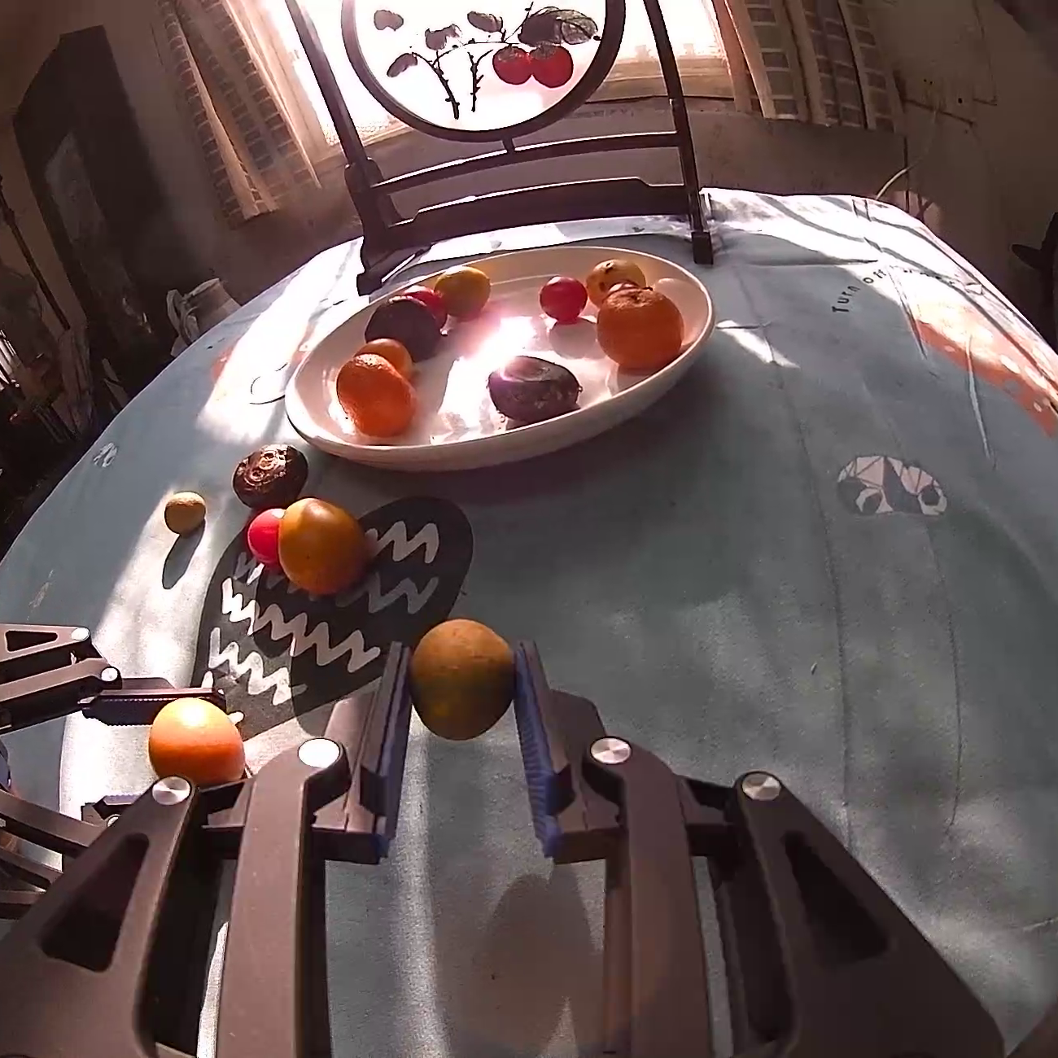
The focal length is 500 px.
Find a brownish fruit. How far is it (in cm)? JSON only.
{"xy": [462, 676], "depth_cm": 10.7}
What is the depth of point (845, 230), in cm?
31.9
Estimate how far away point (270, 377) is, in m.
0.396
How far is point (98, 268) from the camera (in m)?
1.235
